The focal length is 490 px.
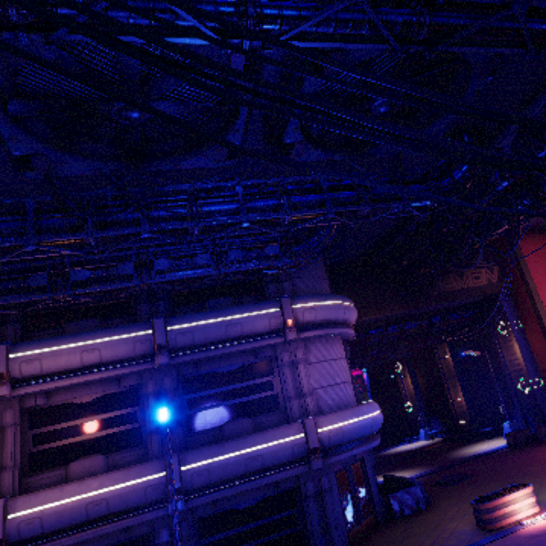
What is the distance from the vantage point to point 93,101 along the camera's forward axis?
10582mm

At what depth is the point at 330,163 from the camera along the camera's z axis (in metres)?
16.7

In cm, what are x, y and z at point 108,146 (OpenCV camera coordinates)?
(-397, -320, 1238)

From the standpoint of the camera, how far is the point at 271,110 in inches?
82.3

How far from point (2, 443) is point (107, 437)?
10.2 ft

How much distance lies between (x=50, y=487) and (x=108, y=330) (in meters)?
4.96

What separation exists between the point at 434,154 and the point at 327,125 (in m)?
0.53

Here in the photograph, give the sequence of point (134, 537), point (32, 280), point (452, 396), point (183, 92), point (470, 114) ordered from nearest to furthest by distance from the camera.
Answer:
point (470, 114), point (183, 92), point (32, 280), point (134, 537), point (452, 396)

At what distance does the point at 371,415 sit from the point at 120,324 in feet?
34.6

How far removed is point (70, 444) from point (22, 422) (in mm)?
1768

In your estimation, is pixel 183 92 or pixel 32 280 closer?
pixel 183 92

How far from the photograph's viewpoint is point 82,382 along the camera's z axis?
61.7ft

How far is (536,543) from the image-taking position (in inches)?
565

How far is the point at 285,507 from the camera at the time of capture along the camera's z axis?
63.3ft

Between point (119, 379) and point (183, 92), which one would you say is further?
point (119, 379)

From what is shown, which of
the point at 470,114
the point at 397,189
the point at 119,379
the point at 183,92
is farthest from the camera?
the point at 119,379

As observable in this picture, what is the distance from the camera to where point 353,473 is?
839 inches

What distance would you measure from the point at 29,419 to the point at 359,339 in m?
20.2

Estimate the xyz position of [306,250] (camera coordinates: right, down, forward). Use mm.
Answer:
(1376, -965, 18632)

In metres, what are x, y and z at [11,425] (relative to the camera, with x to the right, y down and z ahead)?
(-8.36, 4.76, 18.28)

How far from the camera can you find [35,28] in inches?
219

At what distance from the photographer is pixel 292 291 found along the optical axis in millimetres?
21212

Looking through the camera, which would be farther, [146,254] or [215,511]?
[215,511]
